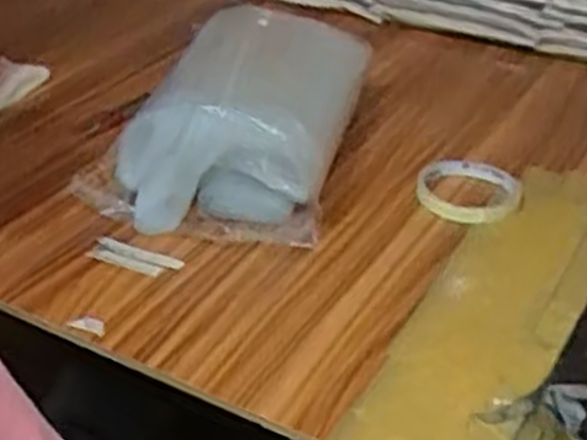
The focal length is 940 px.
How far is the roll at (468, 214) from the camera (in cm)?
78.9
